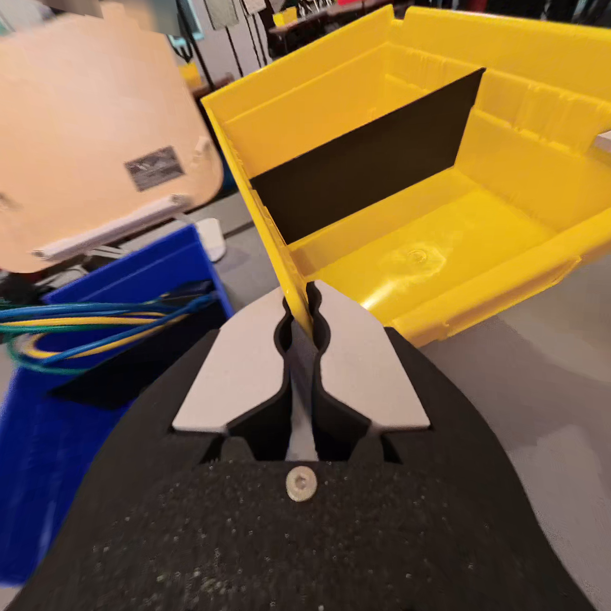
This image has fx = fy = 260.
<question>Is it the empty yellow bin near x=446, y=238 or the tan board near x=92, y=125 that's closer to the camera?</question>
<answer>empty yellow bin</answer>
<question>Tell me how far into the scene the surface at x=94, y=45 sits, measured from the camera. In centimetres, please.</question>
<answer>30.9</answer>
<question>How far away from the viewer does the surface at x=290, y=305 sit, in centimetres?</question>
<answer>11.2</answer>
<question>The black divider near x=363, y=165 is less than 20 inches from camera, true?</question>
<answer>Yes.</answer>
